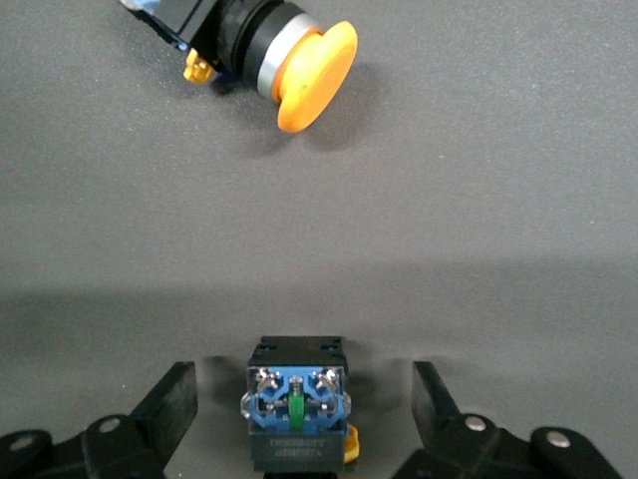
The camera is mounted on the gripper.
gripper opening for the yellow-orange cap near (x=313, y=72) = 0.8 inches
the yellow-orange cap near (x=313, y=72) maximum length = 1.4 inches
